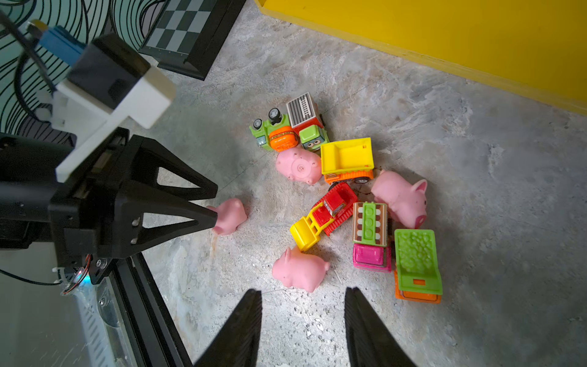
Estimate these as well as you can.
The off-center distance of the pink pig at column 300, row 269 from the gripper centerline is 0.1cm right.
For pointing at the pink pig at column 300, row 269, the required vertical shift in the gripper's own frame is down.
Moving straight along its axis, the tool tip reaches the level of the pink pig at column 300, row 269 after 5.7cm.
